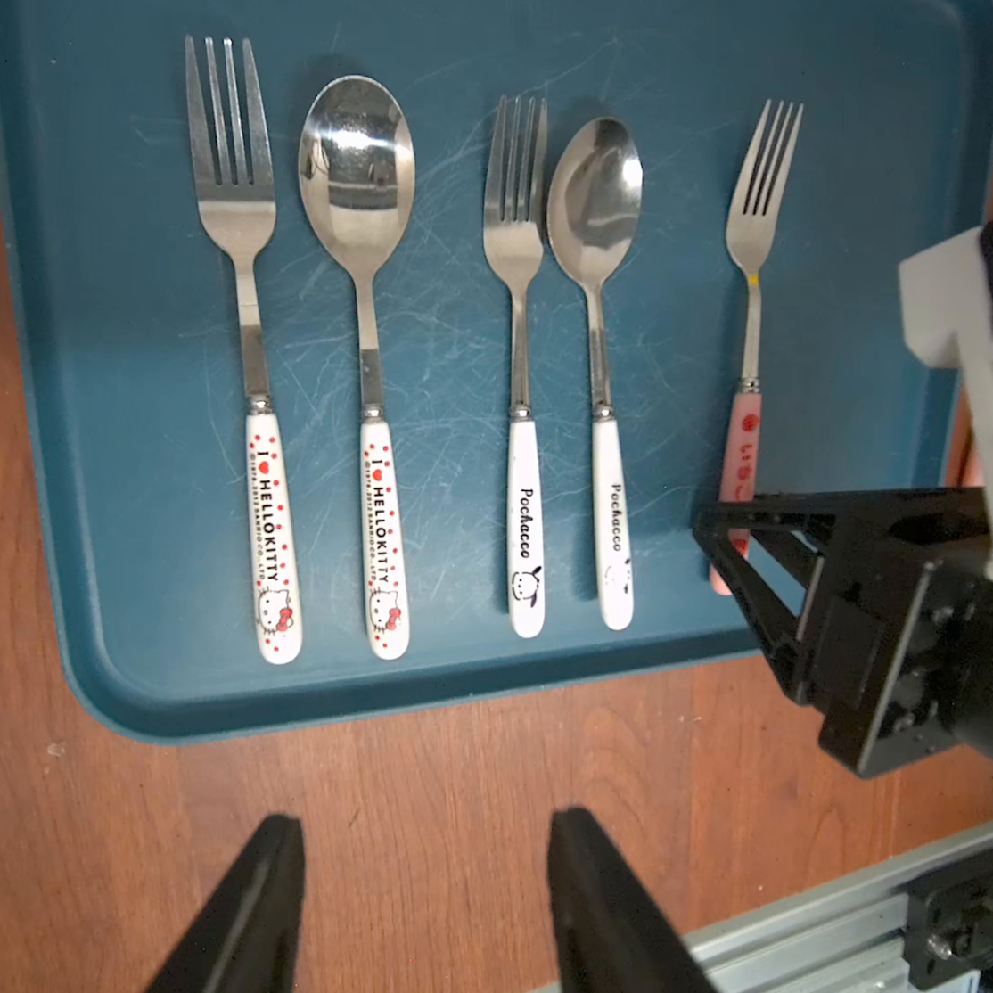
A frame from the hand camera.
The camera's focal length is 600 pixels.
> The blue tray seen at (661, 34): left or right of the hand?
right
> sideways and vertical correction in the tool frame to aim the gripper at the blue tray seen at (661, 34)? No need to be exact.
right 8 cm, up 12 cm
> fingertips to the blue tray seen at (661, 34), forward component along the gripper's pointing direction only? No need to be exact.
roughly 20 cm
